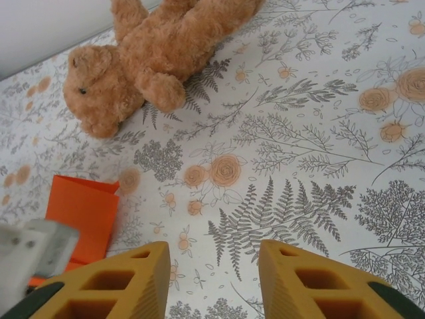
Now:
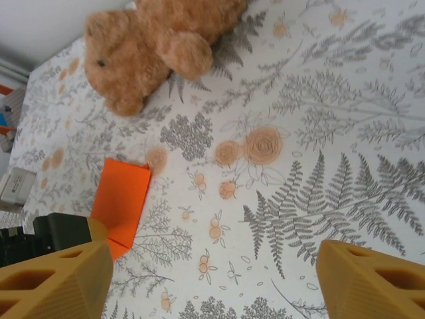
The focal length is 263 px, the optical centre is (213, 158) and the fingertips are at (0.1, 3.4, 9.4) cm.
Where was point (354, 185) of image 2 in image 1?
[294, 204]
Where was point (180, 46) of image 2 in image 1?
[159, 86]
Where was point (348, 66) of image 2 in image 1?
[292, 111]
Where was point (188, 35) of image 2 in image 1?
[166, 77]
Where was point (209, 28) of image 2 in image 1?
[182, 70]
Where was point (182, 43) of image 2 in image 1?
[160, 83]
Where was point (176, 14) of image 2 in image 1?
[155, 57]
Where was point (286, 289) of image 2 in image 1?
[242, 289]
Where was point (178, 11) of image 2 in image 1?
[157, 55]
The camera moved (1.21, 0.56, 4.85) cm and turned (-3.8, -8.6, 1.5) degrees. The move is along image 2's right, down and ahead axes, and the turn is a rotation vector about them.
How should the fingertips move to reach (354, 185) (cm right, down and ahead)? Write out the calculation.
Same point in image 1: (294, 204)
Lens distortion: small
Without the rotation = (294, 204) rotated by (3.8, 8.6, -1.5) degrees = (340, 186)
Disparity in x = 340 - 354 = -14 px
Pixels from centre = 340 - 213 = 127 px
Depth = (focal length * move right - pixels from centre * move ahead) / disparity = (263 * 1.21 - 127 * 4.85) / (-14) = (318.23 - 615.95) / (-14) = -297.72 / (-14) = 21.3 cm
Right of the camera: about 11.6 cm
Down from the camera: about 2.2 cm
Offset = (right, down, depth) - fingertips = (11.6, 2.2, 21.3) - (0.1, 3.4, 9.4) = (11.5, -1.2, 11.9) cm
Between the fingers? no
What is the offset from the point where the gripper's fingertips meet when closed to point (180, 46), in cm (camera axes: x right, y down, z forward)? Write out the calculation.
Same point in image 1: (159, 86)
Lens distortion: small
Without the rotation = (159, 86) rotated by (3.8, 8.6, -1.5) degrees = (196, 69)
Disparity in y = 69 - 46 = 23 px
Pixels from centre = 69 - 158 = -89 px
Depth = (focal length * move down - pixels from centre * move ahead) / disparity = (263 * 0.56 - (-89) * 4.85) / 23 = (147.28 - (-431.65)) / 23 = 578.93 / 23 = 25.2 cm
Right of the camera = (x - centre x) * depth / focal length = (180 - 213) * 25.2 / 263 = -3.2 cm
Down from the camera = (y - centre y) * depth / focal length = (46 - 158) * 25.2 / 263 = -10.7 cm
Offset = (right, down, depth) - fingertips = (-3.2, -10.7, 25.2) - (0.1, 3.4, 9.4) = (-3.3, -14.1, 15.8) cm
Between the fingers? no
